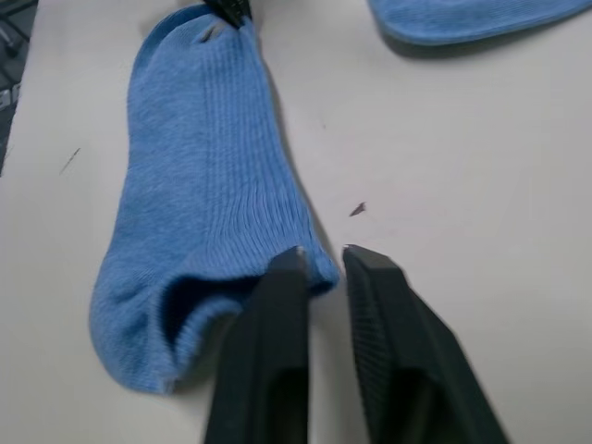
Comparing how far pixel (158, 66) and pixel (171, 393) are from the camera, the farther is pixel (158, 66).
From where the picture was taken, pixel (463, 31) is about 14.8 cm away.
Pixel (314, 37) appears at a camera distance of 17.9 cm.
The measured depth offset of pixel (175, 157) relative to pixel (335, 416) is 6.6 cm.
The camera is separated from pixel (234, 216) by 13.3 cm.
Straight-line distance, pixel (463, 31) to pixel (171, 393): 17.5 cm.
